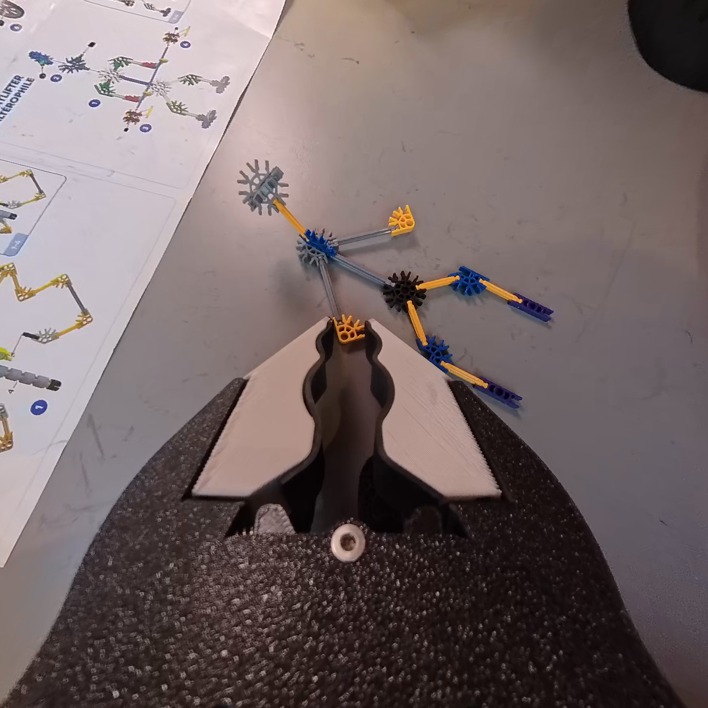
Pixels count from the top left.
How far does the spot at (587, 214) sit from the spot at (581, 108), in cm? 9.0 centimetres.
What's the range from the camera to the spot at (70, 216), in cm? 16.3 centimetres.
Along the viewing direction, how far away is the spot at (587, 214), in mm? 183 millimetres.
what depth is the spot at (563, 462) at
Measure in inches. 5.6 inches.
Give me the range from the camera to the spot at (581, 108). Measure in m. 0.207 metres.
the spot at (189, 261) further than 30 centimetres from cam Nope.
